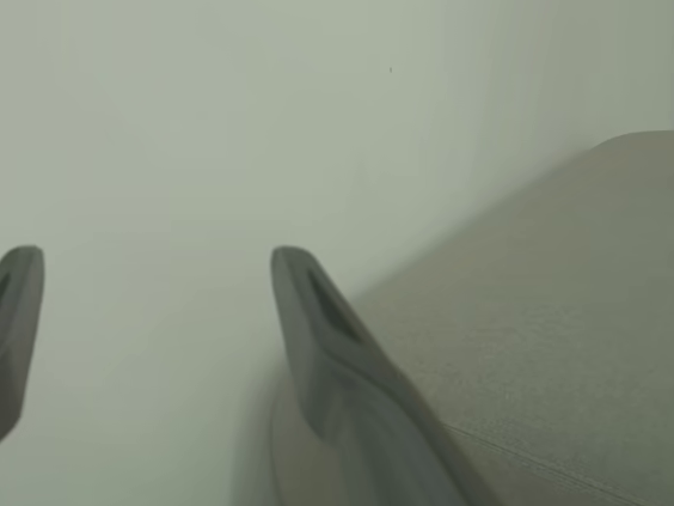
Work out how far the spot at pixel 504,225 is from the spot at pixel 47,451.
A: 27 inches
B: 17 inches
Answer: A: 27 inches
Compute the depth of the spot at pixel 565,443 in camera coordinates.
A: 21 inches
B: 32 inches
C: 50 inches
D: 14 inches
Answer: A: 21 inches
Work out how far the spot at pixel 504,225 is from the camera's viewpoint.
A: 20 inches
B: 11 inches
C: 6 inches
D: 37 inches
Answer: D: 37 inches
